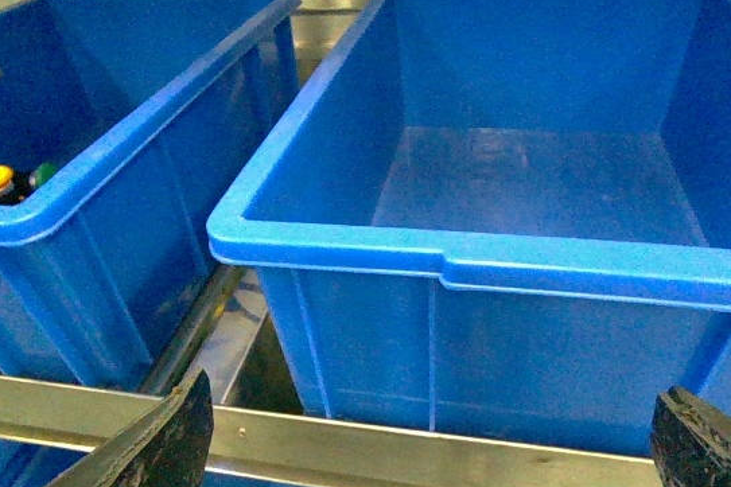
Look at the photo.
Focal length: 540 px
I need to center on the box at (493, 276). Shift left or right? Reply in plain English.
Answer:
For alignment with the box at (493, 276), the direction of travel is right.
What distance separates the box at (493, 276) from the camera? (Unit: centimetres) Reply in plain English.
Answer:
The box at (493, 276) sits 22.1 cm from the camera.
